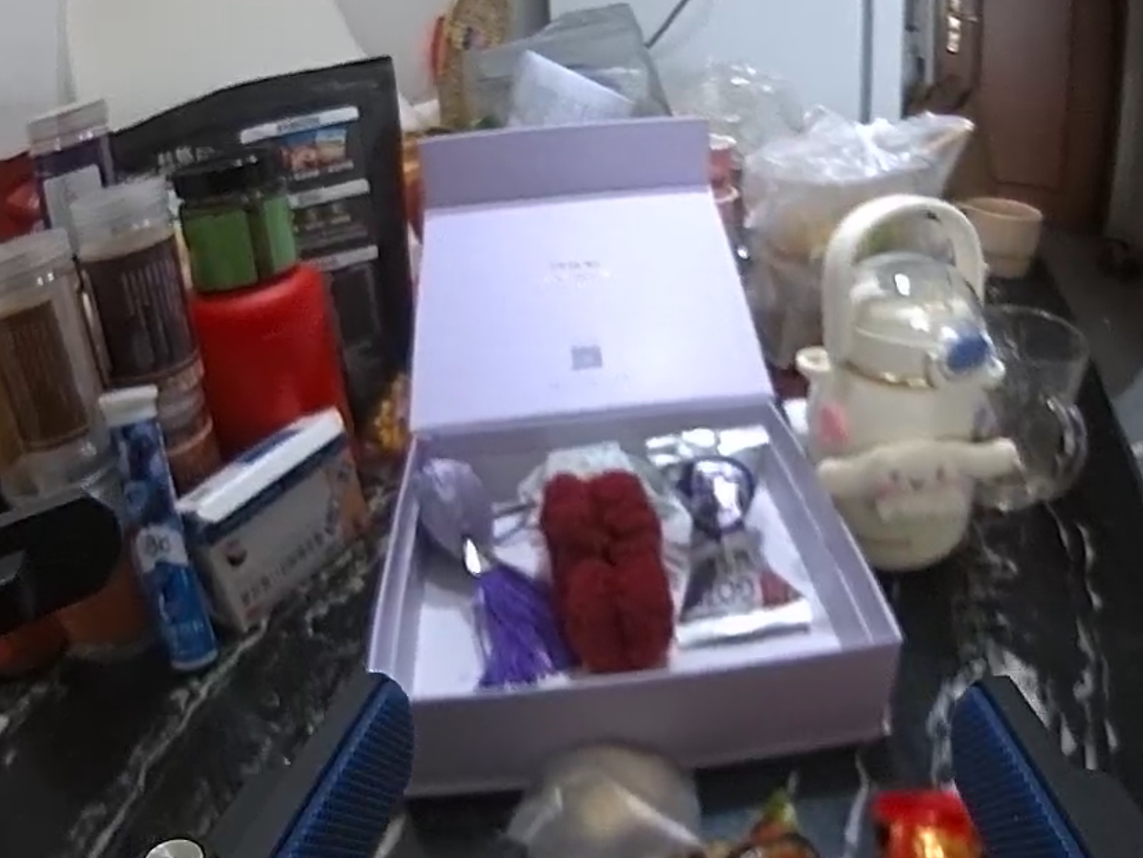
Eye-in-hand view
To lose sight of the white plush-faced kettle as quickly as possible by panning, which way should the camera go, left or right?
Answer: Left.
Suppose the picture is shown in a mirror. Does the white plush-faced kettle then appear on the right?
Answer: No.
